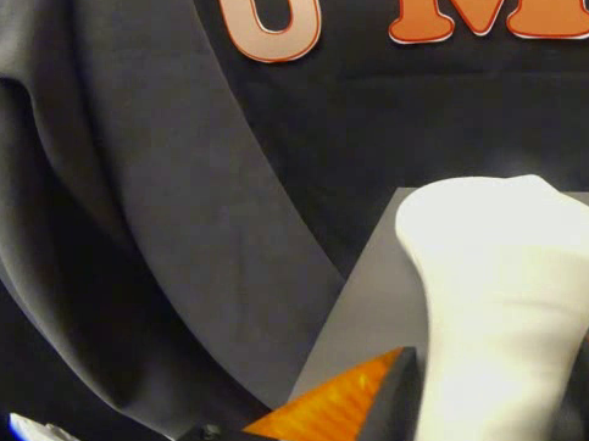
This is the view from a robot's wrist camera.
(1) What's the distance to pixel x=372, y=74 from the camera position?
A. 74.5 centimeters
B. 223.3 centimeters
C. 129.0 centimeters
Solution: A
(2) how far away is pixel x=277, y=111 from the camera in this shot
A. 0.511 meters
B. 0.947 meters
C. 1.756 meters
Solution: B
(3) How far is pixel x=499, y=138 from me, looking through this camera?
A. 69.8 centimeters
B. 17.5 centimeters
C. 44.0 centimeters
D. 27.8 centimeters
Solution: A
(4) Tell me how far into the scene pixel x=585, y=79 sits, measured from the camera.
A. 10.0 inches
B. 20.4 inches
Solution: B
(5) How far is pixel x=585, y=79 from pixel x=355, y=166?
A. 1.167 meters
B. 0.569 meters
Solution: B
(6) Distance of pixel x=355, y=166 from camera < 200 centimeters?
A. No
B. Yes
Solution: B
